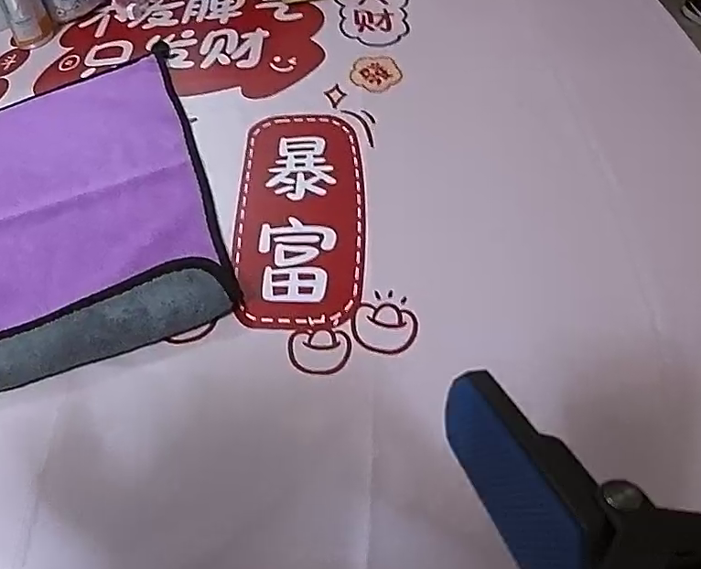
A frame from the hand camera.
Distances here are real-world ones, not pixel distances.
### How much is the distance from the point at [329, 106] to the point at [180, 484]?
About 34.1 centimetres.

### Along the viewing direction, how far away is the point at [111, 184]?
About 42.9 centimetres.

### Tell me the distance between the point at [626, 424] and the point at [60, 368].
About 37.5 centimetres.

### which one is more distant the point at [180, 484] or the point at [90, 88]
The point at [90, 88].

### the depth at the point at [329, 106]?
About 48.5 centimetres.

